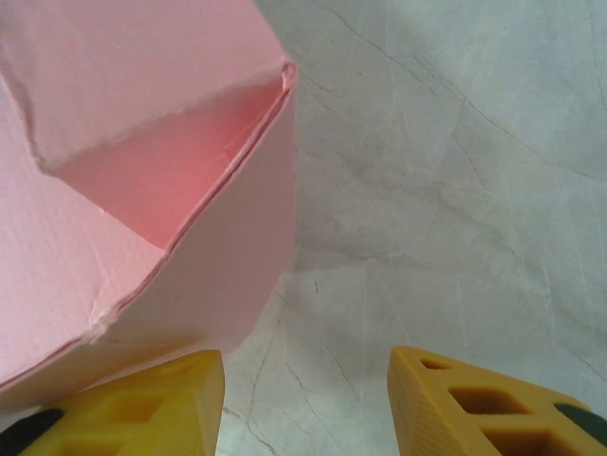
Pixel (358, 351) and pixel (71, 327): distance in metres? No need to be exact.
~0.12 m
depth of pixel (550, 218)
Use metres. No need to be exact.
~0.15 m
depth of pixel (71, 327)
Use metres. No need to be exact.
~0.16 m
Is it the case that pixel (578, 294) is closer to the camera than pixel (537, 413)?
No
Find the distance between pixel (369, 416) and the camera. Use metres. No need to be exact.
~0.14 m
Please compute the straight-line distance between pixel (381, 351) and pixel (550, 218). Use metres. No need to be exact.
~0.09 m
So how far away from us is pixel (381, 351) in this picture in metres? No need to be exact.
~0.15 m
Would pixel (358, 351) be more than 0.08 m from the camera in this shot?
Yes
